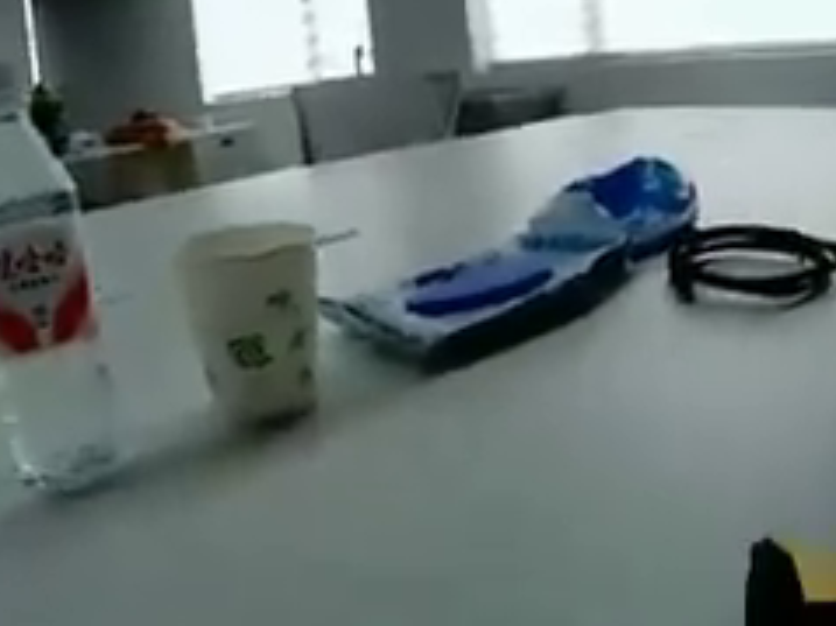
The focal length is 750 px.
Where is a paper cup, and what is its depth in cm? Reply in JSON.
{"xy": [260, 323], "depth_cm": 32.7}
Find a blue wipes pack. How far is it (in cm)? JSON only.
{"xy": [634, 194], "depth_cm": 57.6}
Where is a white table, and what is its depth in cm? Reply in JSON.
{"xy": [390, 543], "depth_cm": 22.4}
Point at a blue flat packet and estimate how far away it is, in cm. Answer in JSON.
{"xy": [459, 292], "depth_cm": 44.3}
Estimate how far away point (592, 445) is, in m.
0.267
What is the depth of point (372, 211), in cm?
83.8
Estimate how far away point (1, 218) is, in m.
0.264
